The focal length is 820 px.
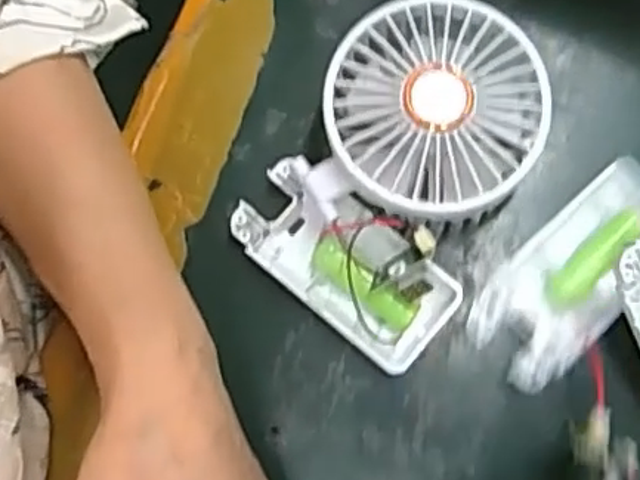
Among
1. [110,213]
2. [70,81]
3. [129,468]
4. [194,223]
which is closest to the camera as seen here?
[129,468]

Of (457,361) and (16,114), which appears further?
(457,361)

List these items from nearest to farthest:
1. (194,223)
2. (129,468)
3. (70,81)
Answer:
(129,468)
(70,81)
(194,223)

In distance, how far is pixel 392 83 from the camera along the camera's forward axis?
31.4 centimetres

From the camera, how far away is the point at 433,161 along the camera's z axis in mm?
311

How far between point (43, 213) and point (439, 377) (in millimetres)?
165

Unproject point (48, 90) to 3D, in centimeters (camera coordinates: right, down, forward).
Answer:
(-9.5, -5.3, 30.2)

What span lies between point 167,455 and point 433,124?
152 millimetres

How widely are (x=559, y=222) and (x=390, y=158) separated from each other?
79 mm

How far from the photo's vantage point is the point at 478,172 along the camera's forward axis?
30.9 centimetres

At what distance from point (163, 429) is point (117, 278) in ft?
0.17

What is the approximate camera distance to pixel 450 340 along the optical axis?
34.0 cm

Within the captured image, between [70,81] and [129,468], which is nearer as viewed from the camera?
[129,468]

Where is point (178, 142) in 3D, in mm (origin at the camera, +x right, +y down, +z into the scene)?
(-60, -42, 363)

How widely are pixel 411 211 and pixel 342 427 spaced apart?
94 millimetres

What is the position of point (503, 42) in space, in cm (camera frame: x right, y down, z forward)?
(7.2, -7.8, 32.0)

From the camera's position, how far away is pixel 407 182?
1.028ft

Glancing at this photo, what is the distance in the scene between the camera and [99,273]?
27.1 cm

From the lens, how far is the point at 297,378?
0.34 metres

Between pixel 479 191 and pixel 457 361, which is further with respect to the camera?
pixel 457 361

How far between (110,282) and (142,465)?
0.193 feet

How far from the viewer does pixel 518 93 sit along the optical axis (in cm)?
31.3

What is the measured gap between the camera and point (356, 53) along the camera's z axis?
0.32m
